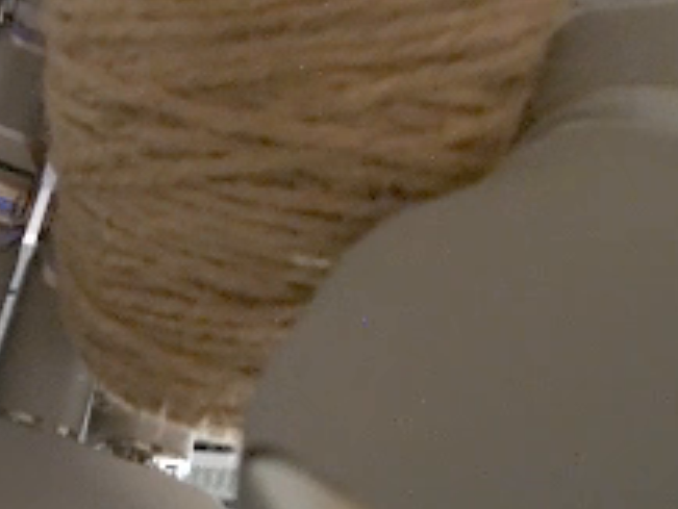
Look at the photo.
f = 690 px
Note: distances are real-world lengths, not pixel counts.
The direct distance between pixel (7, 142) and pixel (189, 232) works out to 4.4 cm.
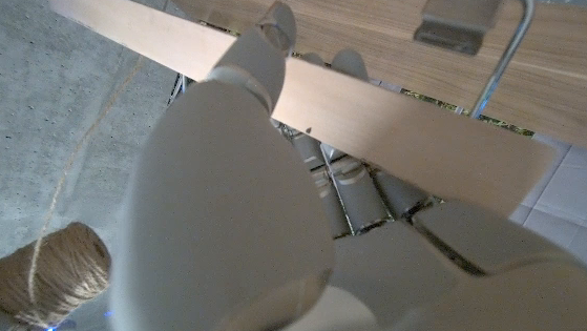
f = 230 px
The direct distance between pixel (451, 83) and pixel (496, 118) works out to 10.9 cm.
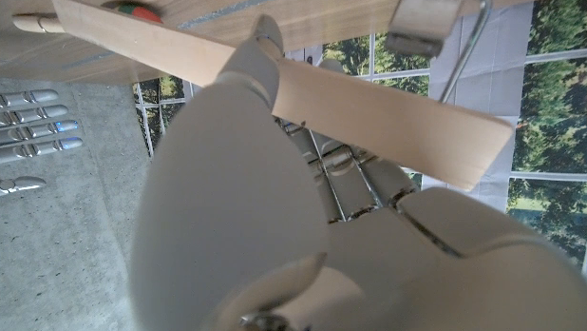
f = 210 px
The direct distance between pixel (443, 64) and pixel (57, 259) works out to 119.5 cm.
